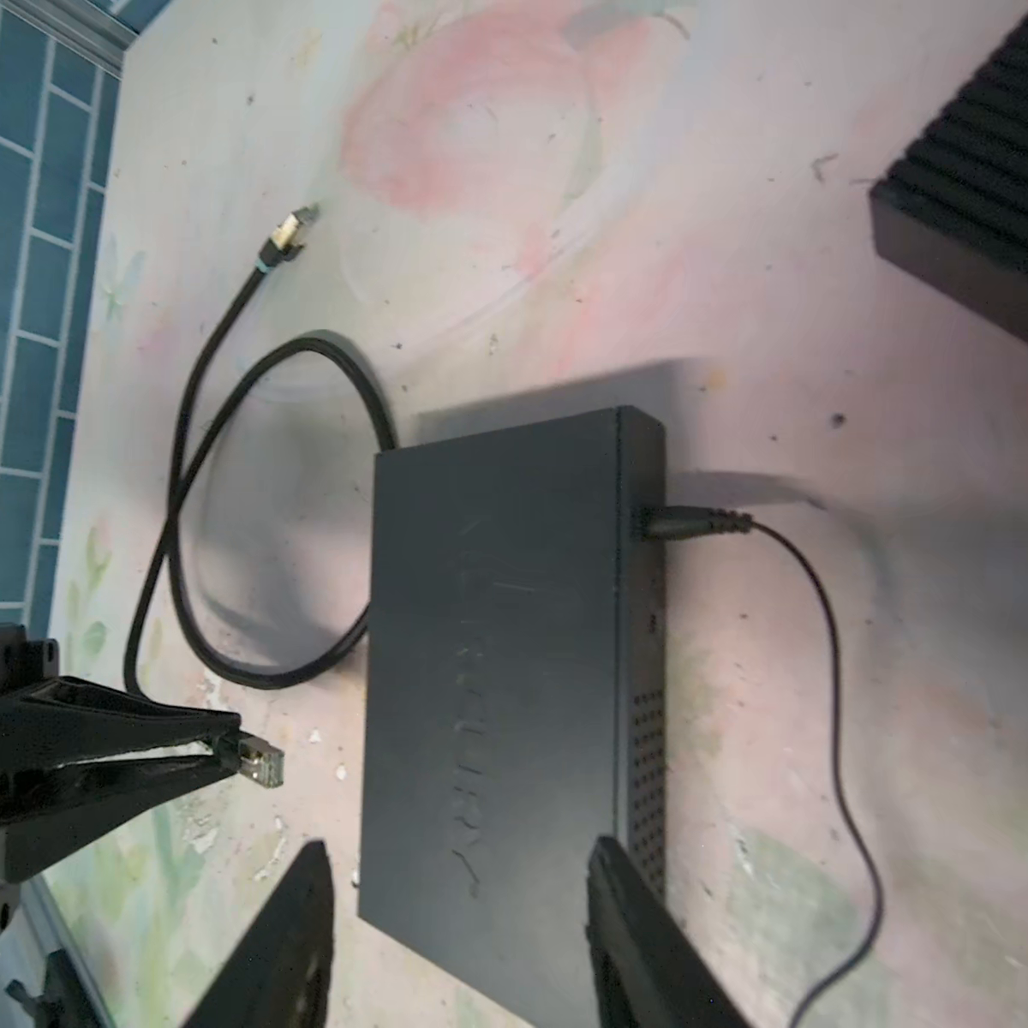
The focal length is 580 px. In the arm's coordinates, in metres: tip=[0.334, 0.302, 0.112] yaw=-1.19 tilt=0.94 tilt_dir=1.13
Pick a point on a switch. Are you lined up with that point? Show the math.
Switch: at (504, 551)
Where the gripper would land, going straight down: (643, 784)
Error right in the picture ≈ -0.037 m
Error up in the picture ≈ 0.059 m
Picture right, in the arm's axes = (cos(yaw), sin(yaw)) = (cos(-1.19), sin(-1.19)) = (0.372, -0.928)
Picture up, in the arm's axes = (-sin(yaw), cos(yaw)) = (0.928, 0.372)
Move = error right × picture right + error up × picture up = -0.037 × (0.372, -0.928) + 0.059 × (0.928, 0.372) = (0.041, 0.056) m
Target = tip + move = (0.334, 0.302) + (0.041, 0.056) = (0.375, 0.358) m
Distance to move = √(0.041² + 0.056²) = 0.069 m
Lined up (within 0.02 m)? 0.069 ≥ 0.02, so no
